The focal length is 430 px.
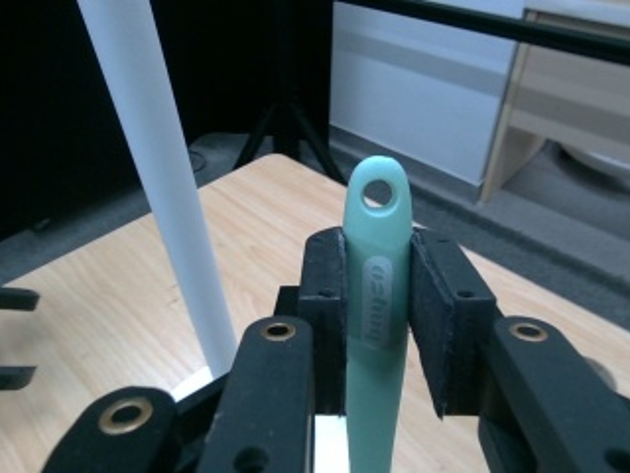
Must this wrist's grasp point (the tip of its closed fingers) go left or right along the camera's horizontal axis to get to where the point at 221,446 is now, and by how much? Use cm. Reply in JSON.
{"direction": "left", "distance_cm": 2.6}

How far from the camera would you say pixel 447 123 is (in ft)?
4.940

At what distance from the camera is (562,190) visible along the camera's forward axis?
163.4 centimetres

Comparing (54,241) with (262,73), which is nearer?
(54,241)

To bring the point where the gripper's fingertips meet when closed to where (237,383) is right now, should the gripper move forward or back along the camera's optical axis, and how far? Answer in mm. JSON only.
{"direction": "back", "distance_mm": 53}

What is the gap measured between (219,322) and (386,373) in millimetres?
119

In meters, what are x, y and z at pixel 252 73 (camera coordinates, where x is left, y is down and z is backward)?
(0.263, -0.698, -1.852)

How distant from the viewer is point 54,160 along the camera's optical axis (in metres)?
1.378

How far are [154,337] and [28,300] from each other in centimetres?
13.0

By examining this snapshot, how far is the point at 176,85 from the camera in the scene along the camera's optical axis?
1.630 m

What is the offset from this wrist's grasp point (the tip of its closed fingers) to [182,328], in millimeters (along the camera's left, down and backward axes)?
(156, 91, -352)

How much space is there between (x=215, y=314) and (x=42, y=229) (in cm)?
159.6

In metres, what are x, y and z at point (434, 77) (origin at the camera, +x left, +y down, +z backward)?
(-0.413, -0.548, -1.453)

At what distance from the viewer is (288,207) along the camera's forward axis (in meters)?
0.617

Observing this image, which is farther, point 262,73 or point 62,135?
point 262,73

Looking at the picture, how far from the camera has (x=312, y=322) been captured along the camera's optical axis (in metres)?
0.077

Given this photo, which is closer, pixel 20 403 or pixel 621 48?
pixel 20 403

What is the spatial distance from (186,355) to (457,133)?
133.6 centimetres

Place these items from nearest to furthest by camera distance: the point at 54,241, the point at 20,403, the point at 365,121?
the point at 20,403 < the point at 54,241 < the point at 365,121

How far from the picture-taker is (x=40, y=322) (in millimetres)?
476

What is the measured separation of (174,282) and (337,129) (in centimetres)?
152.6

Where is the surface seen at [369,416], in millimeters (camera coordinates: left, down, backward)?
(-17, 55, -130)

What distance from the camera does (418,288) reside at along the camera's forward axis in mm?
94

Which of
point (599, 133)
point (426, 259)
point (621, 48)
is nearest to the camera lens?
point (426, 259)

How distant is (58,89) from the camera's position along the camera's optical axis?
4.255 ft

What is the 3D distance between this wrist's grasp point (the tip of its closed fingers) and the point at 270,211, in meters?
0.509

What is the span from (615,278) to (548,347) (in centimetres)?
151.6
